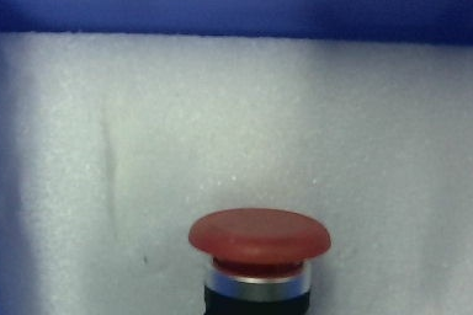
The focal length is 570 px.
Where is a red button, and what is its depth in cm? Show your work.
Location: (259, 243)
Edge pixels: (190, 242), (329, 242)
Size in pixels = 329 - 190 = 139 px
True size ≈ 3.6 cm
Distance = focal length · true size / size in pixels = 570 · 3.6 / 139 = 14.8 cm
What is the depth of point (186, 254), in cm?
17.6
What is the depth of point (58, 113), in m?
0.17
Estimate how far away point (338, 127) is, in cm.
17.0
